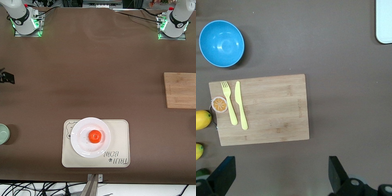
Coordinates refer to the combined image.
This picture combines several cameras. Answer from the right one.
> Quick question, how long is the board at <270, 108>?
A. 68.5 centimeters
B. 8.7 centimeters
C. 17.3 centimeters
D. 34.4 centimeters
D
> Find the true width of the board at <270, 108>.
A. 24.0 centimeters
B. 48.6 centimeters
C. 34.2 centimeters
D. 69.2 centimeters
A
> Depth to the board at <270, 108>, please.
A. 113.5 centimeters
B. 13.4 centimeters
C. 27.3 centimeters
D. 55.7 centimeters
D
